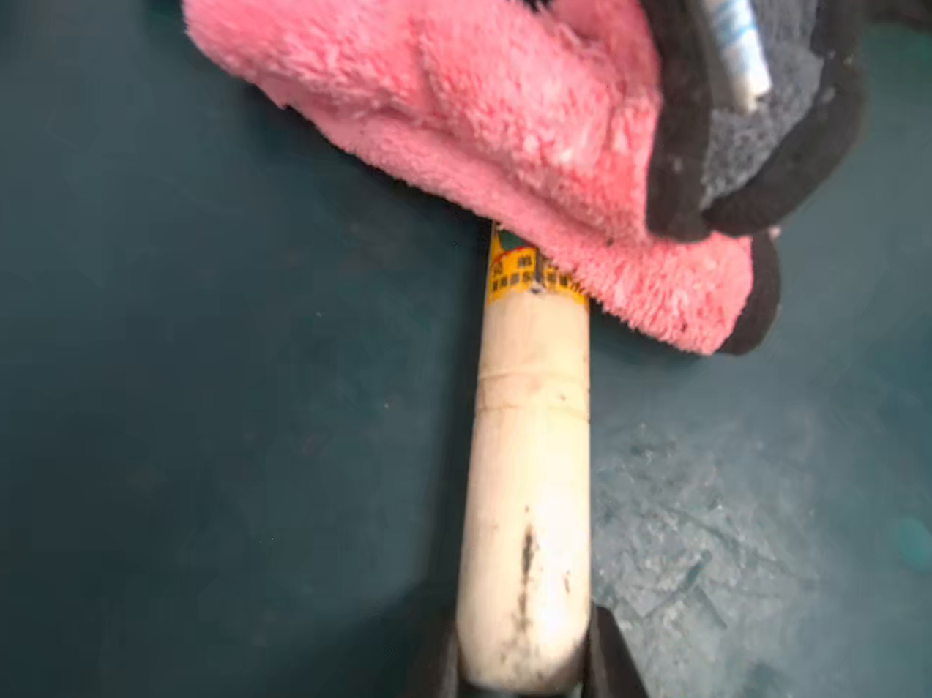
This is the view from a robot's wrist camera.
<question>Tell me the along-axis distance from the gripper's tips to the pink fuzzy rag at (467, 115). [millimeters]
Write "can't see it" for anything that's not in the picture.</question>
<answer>29 mm</answer>
